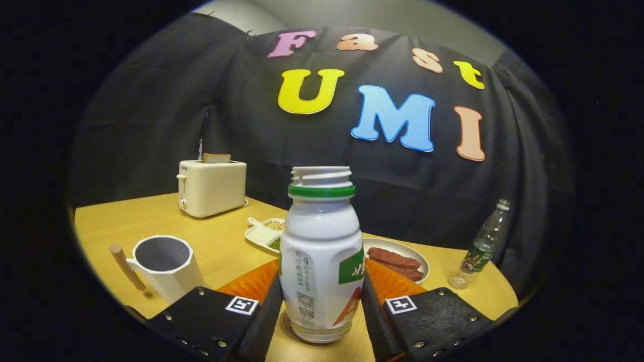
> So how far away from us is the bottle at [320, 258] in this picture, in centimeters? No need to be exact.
8 cm.
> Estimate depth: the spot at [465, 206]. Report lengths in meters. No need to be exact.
0.54 m.
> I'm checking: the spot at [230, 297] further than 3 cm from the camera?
Yes.
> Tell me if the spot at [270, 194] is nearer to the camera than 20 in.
No.
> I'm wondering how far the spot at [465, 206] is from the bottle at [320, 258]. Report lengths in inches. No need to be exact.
30 in.
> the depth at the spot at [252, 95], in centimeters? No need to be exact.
80 cm.
